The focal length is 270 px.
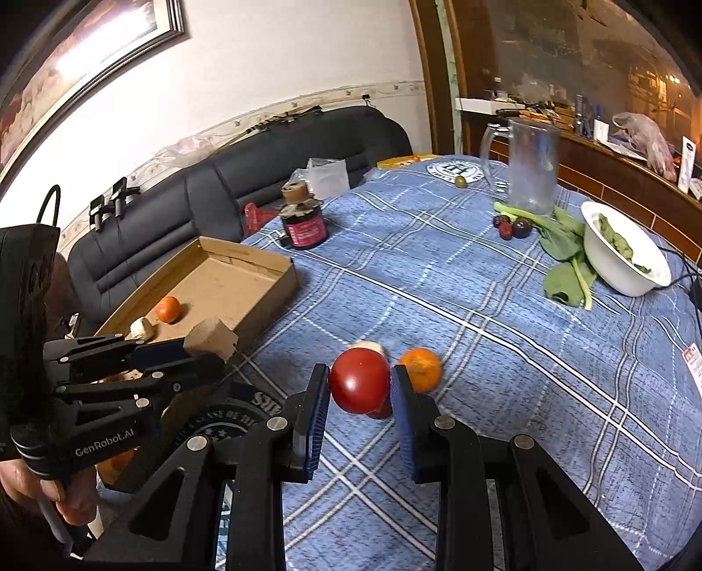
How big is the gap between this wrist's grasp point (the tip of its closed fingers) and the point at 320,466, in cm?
8.8

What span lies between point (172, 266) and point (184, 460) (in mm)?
365

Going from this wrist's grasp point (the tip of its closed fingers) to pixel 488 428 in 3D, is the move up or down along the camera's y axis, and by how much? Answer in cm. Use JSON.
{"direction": "down", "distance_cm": 5.2}

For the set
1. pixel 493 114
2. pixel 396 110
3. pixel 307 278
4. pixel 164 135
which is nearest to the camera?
pixel 307 278

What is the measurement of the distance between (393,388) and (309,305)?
0.608ft

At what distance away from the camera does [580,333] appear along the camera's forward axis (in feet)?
0.604

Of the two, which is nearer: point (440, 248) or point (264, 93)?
point (440, 248)

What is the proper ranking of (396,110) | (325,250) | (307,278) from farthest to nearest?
1. (396,110)
2. (325,250)
3. (307,278)

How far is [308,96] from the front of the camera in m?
1.053

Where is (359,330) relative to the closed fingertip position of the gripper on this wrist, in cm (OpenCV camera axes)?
(0.1, -1.1, 11.6)

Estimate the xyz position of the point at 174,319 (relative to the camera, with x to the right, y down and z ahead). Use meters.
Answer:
(-0.224, 0.020, 0.275)

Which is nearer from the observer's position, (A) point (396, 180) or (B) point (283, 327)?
(B) point (283, 327)

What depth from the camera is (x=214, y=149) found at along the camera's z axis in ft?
3.167

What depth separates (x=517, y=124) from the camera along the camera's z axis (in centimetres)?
25.4

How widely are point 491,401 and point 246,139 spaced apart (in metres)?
1.293

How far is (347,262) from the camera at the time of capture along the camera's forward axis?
323 millimetres

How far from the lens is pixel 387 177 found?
490 mm

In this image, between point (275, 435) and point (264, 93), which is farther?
point (264, 93)

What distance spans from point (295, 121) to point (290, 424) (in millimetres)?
1321

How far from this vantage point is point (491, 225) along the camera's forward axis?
33.5 centimetres

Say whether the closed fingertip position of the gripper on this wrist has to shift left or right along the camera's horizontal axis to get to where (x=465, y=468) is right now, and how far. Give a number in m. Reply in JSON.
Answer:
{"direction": "right", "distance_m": 0.027}

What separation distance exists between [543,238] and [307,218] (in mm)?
318

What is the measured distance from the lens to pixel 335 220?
39.6 cm

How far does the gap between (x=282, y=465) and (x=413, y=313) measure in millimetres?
195

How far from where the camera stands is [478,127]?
905 millimetres

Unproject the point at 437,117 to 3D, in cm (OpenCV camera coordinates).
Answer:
(41.8, -97.5, 113.8)

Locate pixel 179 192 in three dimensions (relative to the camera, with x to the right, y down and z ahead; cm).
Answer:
(-74.4, -46.0, 87.8)
